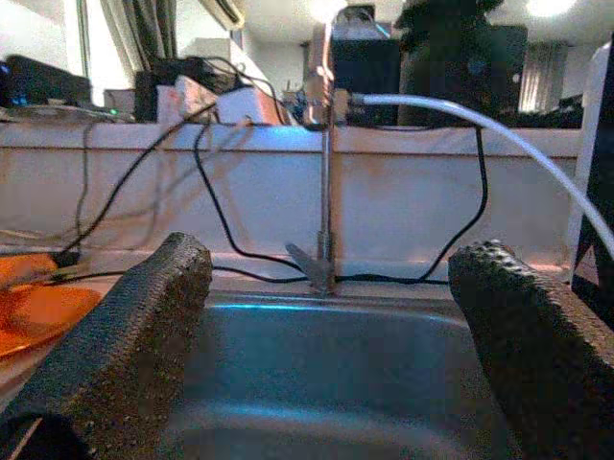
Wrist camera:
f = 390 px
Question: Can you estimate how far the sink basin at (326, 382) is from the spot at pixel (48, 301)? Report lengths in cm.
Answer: roughly 35.0 centimetres

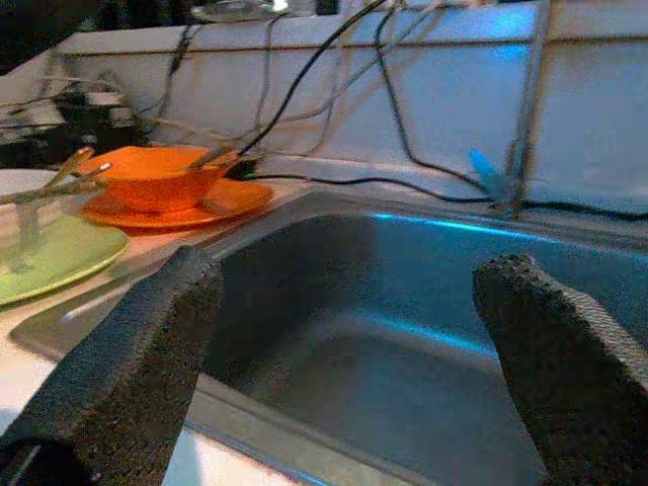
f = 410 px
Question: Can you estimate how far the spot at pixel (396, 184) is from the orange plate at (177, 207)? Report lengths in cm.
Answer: roughly 29.0 centimetres

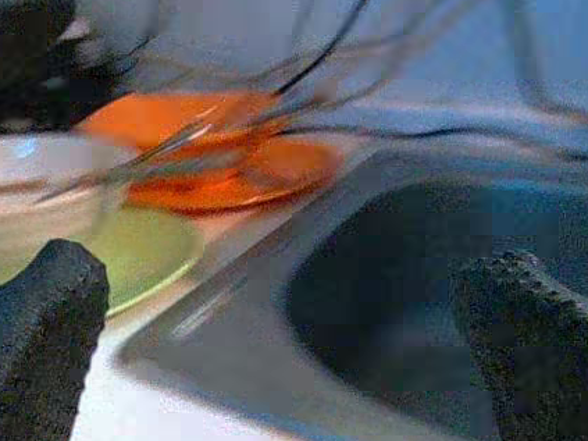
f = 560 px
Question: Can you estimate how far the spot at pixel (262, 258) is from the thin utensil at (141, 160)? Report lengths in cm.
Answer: roughly 10.7 centimetres

